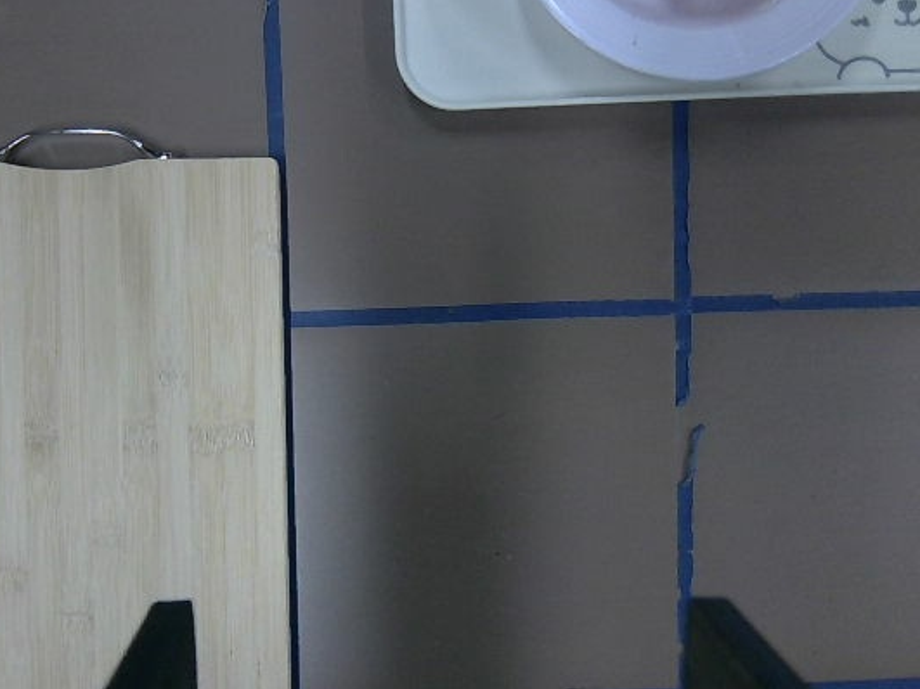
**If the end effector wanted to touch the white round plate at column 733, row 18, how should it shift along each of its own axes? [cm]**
Right 20.1 centimetres, up 20.7 centimetres, forward 34.4 centimetres.

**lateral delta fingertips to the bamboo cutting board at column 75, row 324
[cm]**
Left 18.7 centimetres.

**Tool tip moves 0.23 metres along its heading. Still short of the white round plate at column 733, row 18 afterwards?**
Yes.

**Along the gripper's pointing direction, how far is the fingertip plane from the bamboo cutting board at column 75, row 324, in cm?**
31.4 centimetres.

